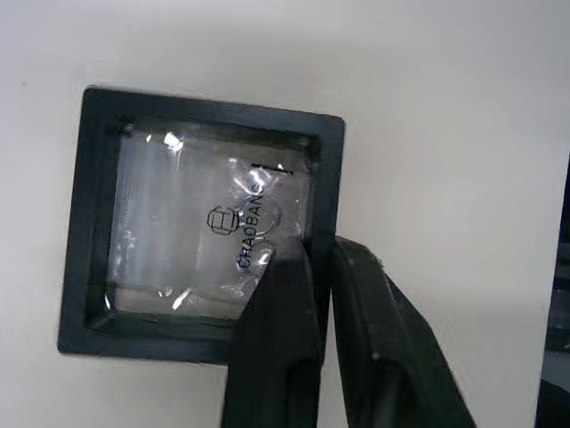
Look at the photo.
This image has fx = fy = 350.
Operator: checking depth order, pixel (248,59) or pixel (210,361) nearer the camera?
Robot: Pixel (210,361)
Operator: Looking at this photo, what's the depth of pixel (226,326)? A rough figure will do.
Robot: 10 centimeters
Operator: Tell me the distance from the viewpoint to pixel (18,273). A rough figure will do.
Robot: 10 centimeters
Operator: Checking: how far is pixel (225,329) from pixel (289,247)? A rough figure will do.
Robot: 3 centimeters
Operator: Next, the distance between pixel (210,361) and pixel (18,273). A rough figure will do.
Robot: 6 centimeters
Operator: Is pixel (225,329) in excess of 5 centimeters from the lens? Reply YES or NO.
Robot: YES
